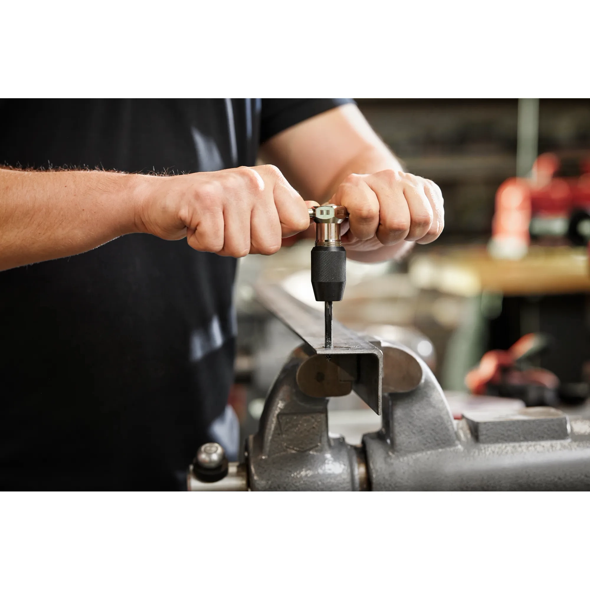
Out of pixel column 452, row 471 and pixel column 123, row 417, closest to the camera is pixel column 452, row 471.
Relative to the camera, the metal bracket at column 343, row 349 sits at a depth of 96.1 centimetres.
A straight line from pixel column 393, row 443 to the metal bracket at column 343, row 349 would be 17.0 centimetres long.
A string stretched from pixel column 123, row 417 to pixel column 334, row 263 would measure 57.8 centimetres.
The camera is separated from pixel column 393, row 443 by 106.6 centimetres.
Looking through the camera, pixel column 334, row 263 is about 101.8 centimetres away.
